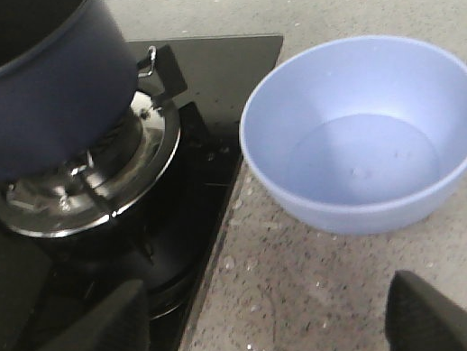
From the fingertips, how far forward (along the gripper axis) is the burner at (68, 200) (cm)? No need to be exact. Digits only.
24
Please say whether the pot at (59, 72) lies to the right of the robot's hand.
no
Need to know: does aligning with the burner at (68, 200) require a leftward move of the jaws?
yes
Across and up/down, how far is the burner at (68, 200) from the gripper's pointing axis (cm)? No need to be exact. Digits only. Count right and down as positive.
(-16, 6)
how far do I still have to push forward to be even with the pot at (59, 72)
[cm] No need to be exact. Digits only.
18
